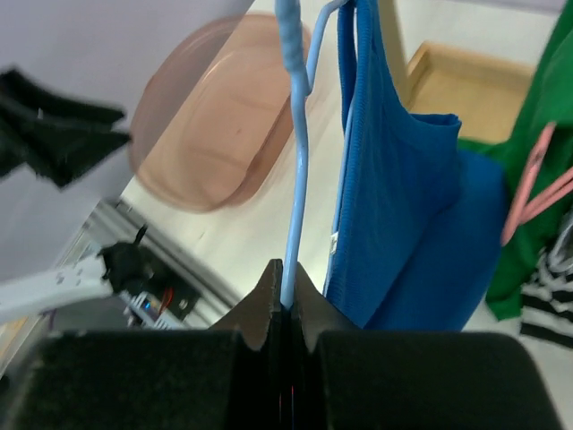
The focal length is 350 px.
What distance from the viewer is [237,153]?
0.76 meters

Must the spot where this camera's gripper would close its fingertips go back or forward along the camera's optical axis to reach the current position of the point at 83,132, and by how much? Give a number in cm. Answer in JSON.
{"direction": "forward", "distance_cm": 19.5}

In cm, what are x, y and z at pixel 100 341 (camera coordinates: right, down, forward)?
(-1.8, 1.2, 3.3)

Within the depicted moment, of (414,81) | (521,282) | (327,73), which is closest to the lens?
(521,282)

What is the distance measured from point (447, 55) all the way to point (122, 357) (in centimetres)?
69.9

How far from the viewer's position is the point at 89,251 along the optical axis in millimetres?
835

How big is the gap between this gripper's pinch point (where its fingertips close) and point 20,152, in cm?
32.0

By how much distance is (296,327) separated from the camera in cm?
7.8

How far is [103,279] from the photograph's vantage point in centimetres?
58.8

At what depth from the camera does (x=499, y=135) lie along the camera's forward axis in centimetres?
56.5

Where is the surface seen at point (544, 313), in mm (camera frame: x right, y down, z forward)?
(341, 126, 464)

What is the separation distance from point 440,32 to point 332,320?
29.79 inches

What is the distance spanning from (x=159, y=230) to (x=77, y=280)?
232mm

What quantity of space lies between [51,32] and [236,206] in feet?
1.53

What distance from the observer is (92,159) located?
364 millimetres

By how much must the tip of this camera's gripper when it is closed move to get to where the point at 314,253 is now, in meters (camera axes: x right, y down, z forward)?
(0.046, 0.042, 0.477)

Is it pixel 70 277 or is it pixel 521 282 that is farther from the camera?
pixel 70 277

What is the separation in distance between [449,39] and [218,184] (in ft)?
1.76

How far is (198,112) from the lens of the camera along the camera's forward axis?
0.85 m

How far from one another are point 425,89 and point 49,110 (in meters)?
0.59

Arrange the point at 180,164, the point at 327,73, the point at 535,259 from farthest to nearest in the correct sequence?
1. the point at 180,164
2. the point at 327,73
3. the point at 535,259

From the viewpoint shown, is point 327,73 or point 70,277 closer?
point 70,277

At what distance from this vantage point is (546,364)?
18.03 inches

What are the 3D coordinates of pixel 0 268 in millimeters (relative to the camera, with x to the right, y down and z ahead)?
(-637, 109, 762)

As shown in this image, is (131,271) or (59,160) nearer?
(59,160)

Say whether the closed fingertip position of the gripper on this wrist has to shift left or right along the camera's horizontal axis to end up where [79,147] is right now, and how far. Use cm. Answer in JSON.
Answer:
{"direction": "left", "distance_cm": 21.1}

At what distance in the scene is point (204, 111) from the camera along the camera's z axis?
33.05 inches
